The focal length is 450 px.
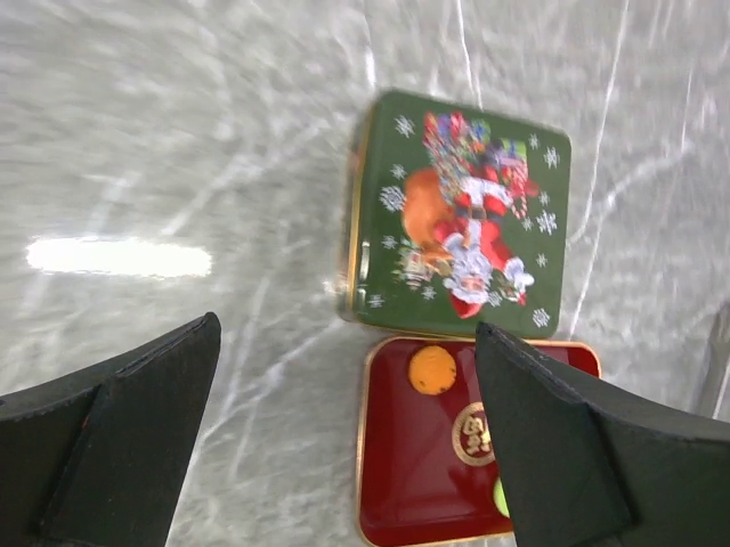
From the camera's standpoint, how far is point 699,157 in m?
0.514

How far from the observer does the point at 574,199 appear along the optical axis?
1.473 feet

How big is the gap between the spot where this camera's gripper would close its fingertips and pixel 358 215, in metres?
0.176

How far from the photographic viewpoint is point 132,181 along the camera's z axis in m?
0.316

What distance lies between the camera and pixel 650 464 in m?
0.058

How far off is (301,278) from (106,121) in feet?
0.584

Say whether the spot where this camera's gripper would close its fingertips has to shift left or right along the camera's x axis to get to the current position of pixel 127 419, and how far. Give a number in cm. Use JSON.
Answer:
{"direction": "left", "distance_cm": 4.4}

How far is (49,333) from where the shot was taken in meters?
0.295

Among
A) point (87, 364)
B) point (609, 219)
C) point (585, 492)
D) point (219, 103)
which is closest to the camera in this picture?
point (585, 492)

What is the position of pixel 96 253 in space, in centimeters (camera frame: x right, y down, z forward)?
(-18.5, -1.6, 30.6)

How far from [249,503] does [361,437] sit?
0.096 metres

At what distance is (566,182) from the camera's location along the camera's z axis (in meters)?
0.358

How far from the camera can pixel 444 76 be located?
0.405 metres

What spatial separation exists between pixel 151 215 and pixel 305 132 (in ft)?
0.440

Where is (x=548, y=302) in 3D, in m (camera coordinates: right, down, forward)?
(0.146, 0.021, 0.351)

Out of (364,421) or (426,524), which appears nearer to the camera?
(364,421)

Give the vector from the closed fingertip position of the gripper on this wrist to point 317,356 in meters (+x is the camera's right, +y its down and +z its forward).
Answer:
(-0.030, 0.046, 0.205)

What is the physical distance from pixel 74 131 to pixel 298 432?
0.886 ft

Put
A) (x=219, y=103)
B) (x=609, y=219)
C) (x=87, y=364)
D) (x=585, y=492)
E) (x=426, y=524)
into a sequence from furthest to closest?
1. (x=609, y=219)
2. (x=426, y=524)
3. (x=219, y=103)
4. (x=87, y=364)
5. (x=585, y=492)

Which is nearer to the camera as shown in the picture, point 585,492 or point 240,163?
point 585,492

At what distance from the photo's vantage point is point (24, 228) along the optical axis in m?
0.293

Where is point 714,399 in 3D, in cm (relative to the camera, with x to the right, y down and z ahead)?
(40.0, 14.0, 50.3)

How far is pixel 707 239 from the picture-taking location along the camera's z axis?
513 millimetres

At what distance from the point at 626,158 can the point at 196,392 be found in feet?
1.659

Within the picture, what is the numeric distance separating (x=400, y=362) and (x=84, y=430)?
1.002 ft

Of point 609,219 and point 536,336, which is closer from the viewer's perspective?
point 536,336

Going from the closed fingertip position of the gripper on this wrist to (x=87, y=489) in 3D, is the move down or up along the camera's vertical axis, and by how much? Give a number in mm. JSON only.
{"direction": "down", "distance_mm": 21}
